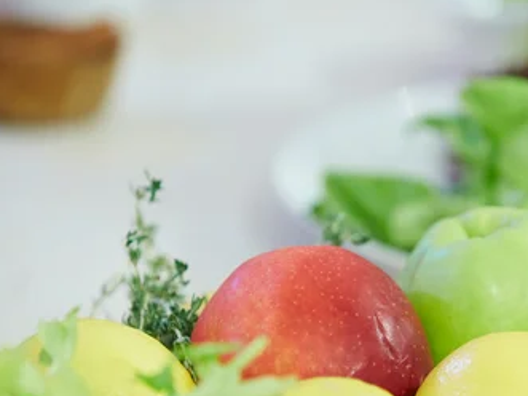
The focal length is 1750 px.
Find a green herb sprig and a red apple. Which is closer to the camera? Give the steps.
Green herb sprig: at (153, 281), depth ~ 66.1 cm
Red apple: at (321, 318), depth ~ 58.6 cm
Depths: 58.6 < 66.1
Closer to the camera: red apple
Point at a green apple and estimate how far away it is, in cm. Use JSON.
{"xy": [509, 285], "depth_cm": 64.6}
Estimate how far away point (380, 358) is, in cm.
58.9
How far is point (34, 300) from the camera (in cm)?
92.9
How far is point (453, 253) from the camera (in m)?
0.658
